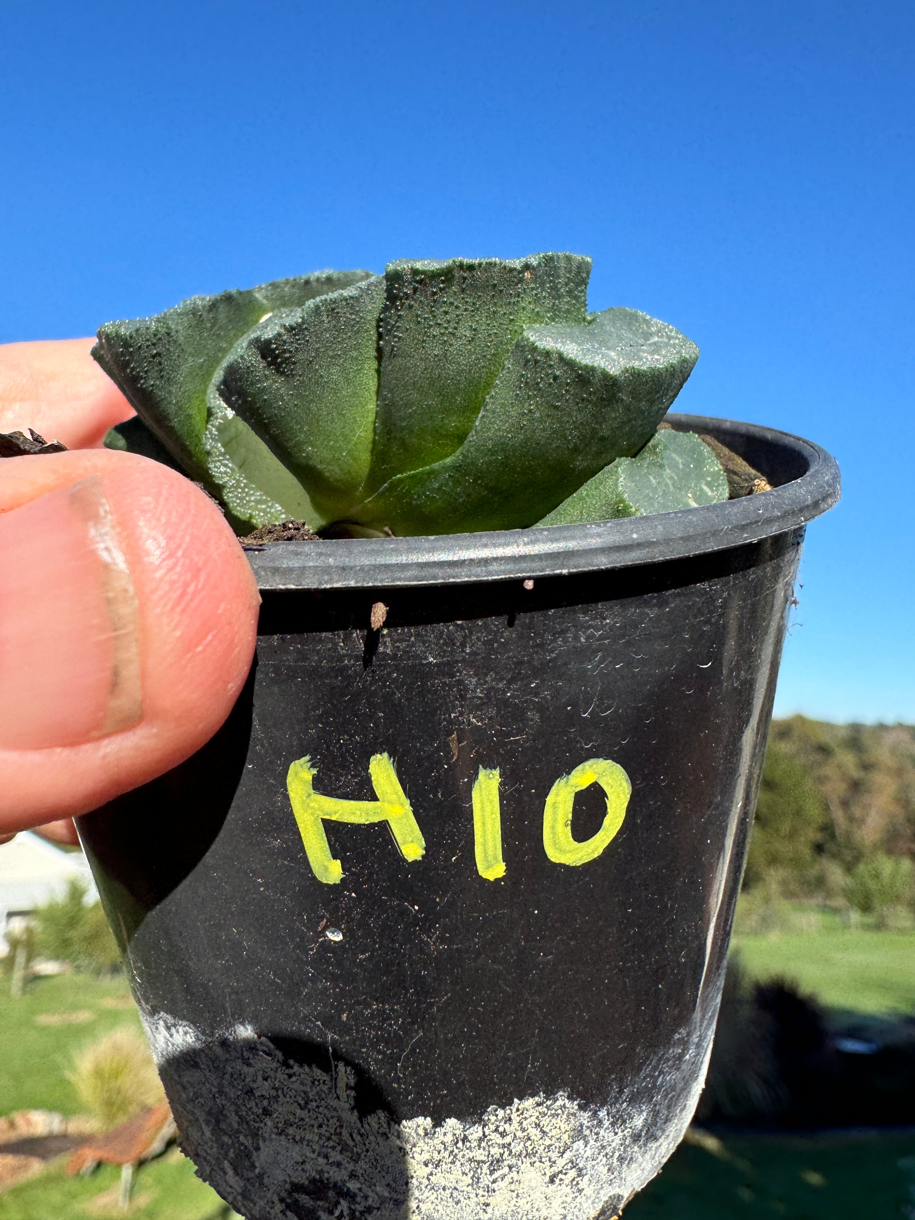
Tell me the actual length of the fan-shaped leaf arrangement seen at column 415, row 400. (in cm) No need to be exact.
6 cm
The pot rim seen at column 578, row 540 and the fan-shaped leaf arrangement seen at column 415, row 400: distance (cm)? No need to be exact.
2 cm
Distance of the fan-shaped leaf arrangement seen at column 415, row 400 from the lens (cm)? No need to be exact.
11 cm
